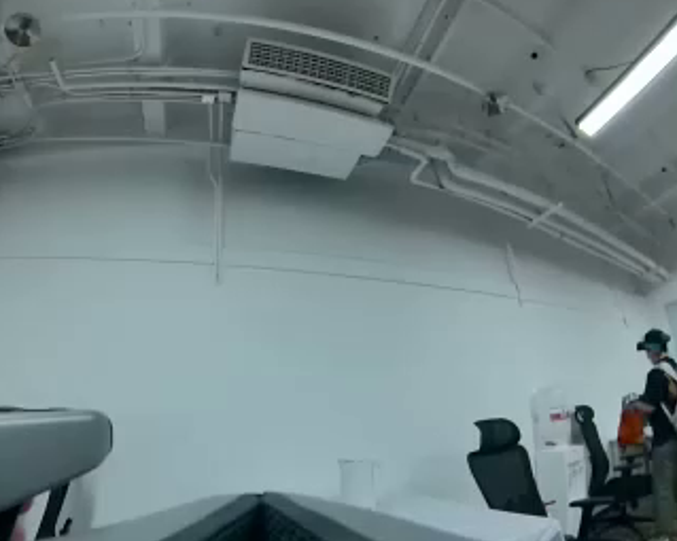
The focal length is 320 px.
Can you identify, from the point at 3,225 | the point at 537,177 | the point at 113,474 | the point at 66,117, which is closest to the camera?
the point at 113,474

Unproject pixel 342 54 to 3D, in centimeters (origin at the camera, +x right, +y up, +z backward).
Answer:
(8.2, 140.4, -200.4)

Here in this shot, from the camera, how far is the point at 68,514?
851mm

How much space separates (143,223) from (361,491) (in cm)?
194.3

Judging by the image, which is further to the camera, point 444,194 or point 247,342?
point 444,194

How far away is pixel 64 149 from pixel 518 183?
11.845 feet

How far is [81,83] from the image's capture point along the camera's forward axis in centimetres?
151.0

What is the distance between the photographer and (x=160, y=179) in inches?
79.33

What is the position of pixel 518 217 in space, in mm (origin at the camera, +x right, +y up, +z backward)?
(1521, 478, -2716)

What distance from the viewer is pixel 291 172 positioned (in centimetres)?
243.9

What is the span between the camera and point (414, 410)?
1.885m

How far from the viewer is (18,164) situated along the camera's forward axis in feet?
5.511

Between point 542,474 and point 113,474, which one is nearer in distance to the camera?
point 113,474

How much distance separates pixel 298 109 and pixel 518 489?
2.348 m

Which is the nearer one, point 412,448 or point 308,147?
point 412,448

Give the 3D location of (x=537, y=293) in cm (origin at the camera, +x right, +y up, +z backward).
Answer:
(182.7, -15.0, -286.4)

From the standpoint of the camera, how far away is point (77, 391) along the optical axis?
1.224 meters

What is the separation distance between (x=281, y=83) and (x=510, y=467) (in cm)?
235.0

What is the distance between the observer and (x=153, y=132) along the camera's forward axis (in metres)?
2.053

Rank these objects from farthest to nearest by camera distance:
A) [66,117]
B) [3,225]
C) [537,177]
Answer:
[537,177] > [66,117] > [3,225]

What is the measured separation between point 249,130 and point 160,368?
1504 mm

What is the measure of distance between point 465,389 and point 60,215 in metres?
2.962

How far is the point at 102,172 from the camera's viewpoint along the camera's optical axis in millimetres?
1887
